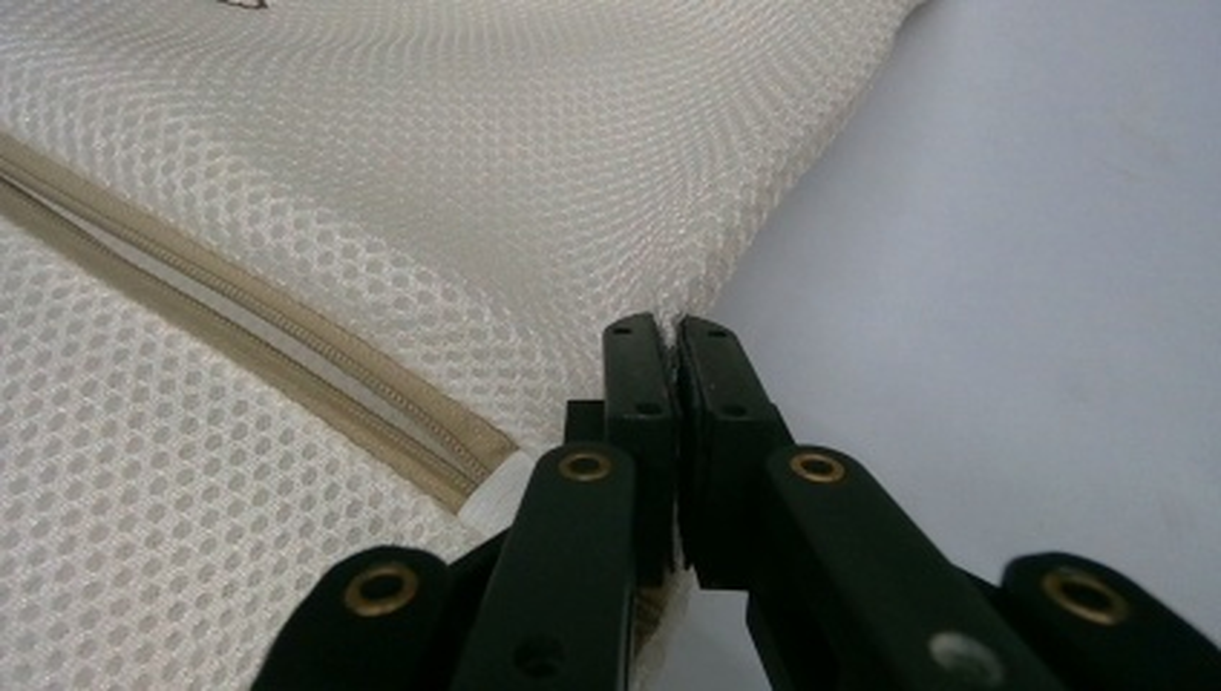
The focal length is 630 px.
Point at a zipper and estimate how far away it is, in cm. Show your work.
Pixel: (292, 364)
Opposite edges: (219, 348), (263, 281)
Apparent size = √((263 - 219)² + (348 - 281)²) = 80 px
Actual size ≈ 1.7 cm
Depth = focal length · actual size / apparent size = 630 · 1.7 / 80 = 13.4 cm
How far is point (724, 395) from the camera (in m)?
0.081
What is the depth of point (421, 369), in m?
0.119
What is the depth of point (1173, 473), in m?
0.141
